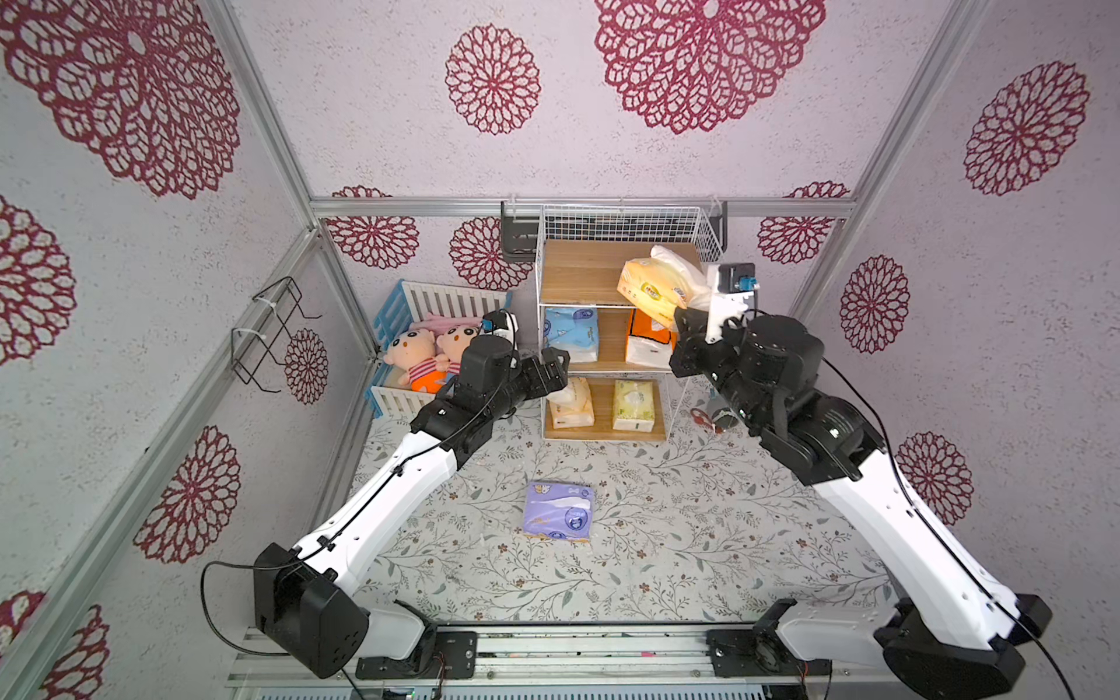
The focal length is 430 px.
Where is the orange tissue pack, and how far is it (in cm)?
(643, 348), 80.7 cm
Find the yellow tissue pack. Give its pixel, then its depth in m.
(663, 283), 0.613 m
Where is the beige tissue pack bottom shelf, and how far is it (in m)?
(571, 406), 1.031 m
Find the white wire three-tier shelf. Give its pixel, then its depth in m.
(617, 282), 0.678 m
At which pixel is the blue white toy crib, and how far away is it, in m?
(429, 299), 1.120 m
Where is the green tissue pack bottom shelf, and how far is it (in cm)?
(634, 401), 103.2 cm
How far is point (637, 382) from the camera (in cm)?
108.0
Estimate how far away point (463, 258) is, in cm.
107.3
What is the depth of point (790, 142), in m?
0.872
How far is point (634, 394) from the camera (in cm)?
103.6
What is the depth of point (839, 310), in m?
1.054
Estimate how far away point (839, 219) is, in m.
0.983
